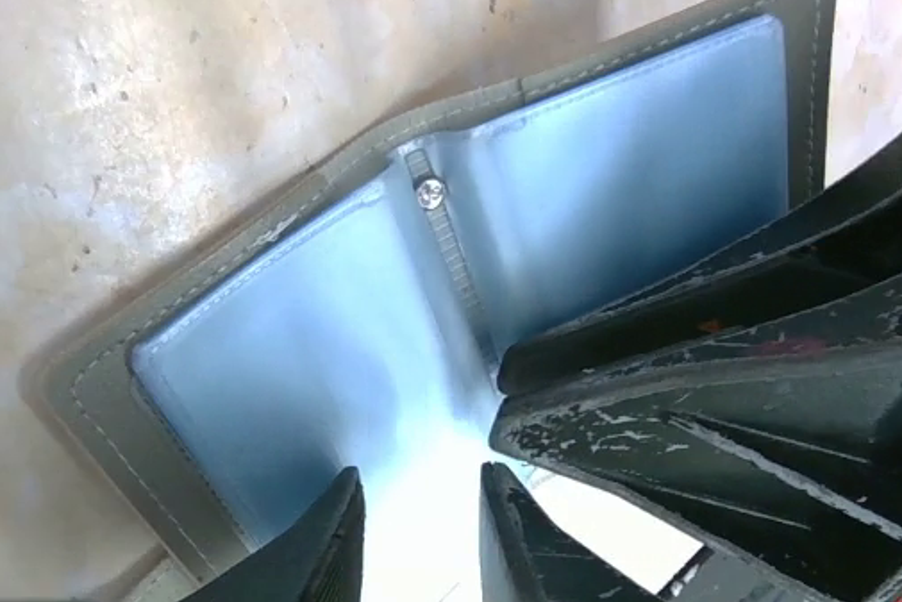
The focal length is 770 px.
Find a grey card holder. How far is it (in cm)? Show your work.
Position in the image: (524, 199)
Edge pixels: (154, 526), (831, 35)
Span in the image = sqrt((831 - 154)^2 + (526 - 35)^2) = 836 px
Actual span: about 15.5 cm
Depth = focal length * actual span / span in the image = 770 * 15.5 / 836 = 14.3 cm
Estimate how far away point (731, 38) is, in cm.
13.7
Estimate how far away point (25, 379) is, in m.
0.11
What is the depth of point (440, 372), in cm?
16.2
